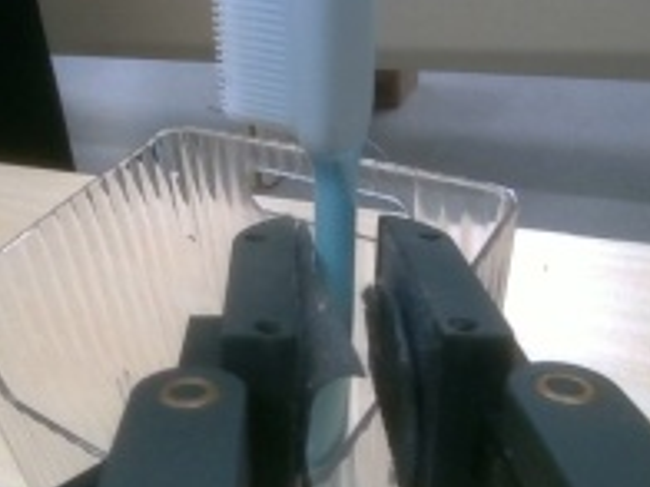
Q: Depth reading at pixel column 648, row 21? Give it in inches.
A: around 50.1 inches
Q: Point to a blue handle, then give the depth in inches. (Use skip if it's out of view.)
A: column 336, row 210, 3.8 inches
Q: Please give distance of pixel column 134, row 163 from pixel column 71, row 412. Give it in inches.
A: around 2.9 inches
